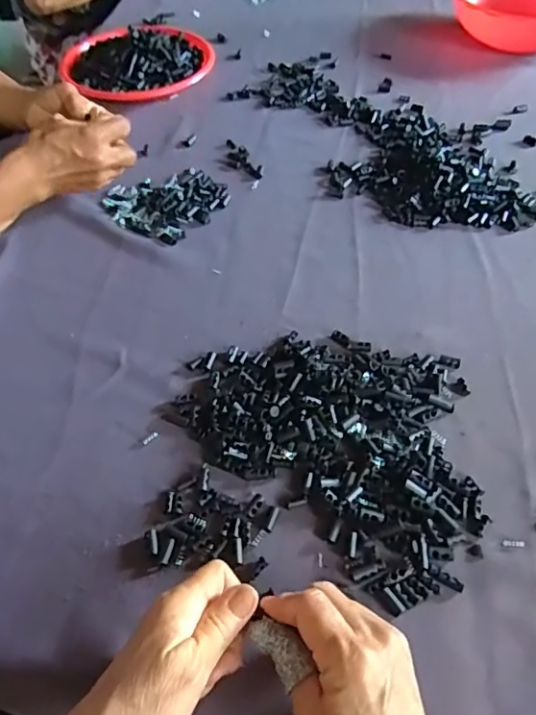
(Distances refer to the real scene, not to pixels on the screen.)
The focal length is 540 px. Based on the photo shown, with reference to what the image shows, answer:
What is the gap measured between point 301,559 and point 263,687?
0.081 metres

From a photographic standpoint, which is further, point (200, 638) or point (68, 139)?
point (68, 139)

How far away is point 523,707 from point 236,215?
0.518m

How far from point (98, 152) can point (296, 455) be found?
386 mm

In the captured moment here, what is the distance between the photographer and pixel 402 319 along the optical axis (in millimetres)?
519

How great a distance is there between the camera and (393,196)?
0.630 meters

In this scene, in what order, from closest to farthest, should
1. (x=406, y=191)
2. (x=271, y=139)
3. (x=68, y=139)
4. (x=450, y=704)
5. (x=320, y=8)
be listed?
(x=450, y=704)
(x=68, y=139)
(x=406, y=191)
(x=271, y=139)
(x=320, y=8)

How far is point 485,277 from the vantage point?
1.833 feet

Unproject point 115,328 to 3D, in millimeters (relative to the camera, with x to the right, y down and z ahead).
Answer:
(-147, -28, 519)

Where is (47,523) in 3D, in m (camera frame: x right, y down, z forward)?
(-0.162, 0.122, 0.396)

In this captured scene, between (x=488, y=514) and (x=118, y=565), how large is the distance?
10.61 inches

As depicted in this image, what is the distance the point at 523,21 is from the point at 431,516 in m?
0.854

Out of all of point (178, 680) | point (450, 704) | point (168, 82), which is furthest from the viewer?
point (168, 82)

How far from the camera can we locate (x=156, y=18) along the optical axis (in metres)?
1.003

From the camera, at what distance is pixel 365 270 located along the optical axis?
0.564m

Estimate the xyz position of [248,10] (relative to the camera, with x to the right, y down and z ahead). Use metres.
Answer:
(-0.037, -0.659, 1.020)

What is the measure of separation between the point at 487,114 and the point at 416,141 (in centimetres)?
15.5

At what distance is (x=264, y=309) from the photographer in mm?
532

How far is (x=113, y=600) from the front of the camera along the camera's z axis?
1.201 feet

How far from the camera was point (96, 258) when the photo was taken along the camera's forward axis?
582 mm

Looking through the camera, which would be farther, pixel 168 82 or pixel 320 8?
pixel 320 8

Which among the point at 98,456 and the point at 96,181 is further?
the point at 96,181

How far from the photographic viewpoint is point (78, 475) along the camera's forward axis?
16.66 inches
